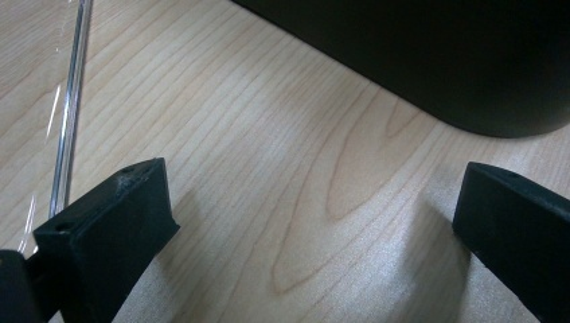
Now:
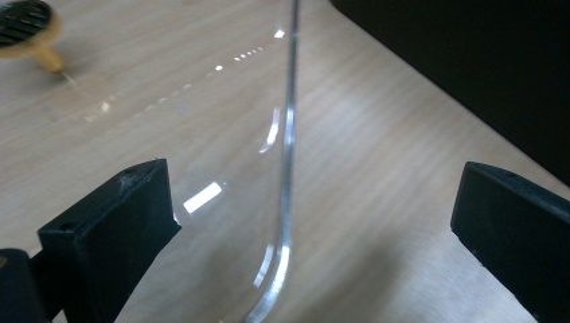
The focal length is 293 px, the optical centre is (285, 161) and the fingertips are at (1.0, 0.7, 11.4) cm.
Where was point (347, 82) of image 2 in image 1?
[151, 27]
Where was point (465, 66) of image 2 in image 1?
out of view
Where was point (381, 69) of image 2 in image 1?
[191, 7]
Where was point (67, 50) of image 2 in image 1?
out of view
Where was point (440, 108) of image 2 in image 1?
[257, 37]
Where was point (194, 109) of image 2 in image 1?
out of view
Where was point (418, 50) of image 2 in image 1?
out of view
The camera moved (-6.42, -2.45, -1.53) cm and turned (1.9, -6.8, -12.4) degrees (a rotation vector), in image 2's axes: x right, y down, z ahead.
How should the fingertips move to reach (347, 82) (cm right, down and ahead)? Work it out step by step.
In image 1: (151, 27)
Lens distortion: small
Corrected for the turn = (151, 27) rotated by (-1.9, 6.8, 12.4) degrees = (221, 23)
Disparity in x = 221 − 347 = -126 px
Pixels from centre = 221 − 285 = -64 px
Depth = (focal length × move right − pixels from centre × move ahead) ÷ disparity = (293 × (-6.42) − (-64) × (-1.53)) ÷ (-126) = (-1881.06 − 97.92) ÷ (-126) = -1978.98 ÷ (-126) = 15.7 cm
Right of the camera = (x − centre x) × depth ÷ focal length = (347 − 285) × 15.7 ÷ 293 = 3.3 cm
Down from the camera = (y − centre y) × depth ÷ focal length = (82 − 161) × 15.7 ÷ 293 = -4.2 cm
From the fingertips = (right, down, depth) − fingertips = (3.3, -4.2, 15.7) − (1.0, 0.7, 11.4) = (2.3, -4.9, 4.3) cm
If I closed now, would that point be between the fingertips? no
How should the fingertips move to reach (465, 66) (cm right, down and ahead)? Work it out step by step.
In image 1: out of view, so can't triangulate
Depth by eye ≈ 13.5 cm
Right of the camera = (x − centre x) × depth ÷ focal length = (465 − 285) × 13.5 ÷ 293 = 8.3 cm
Down from the camera = (y − centre y) × depth ÷ focal length = (66 − 161) × 13.5 ÷ 293 = -4.4 cm
From the fingertips = (right, down, depth) − fingertips = (8.3, -4.4, 13.5) − (1.0, 0.7, 11.4) = (7.3, -5.1, 2.1) cm
If I closed now, would that point be between the fingertips? no
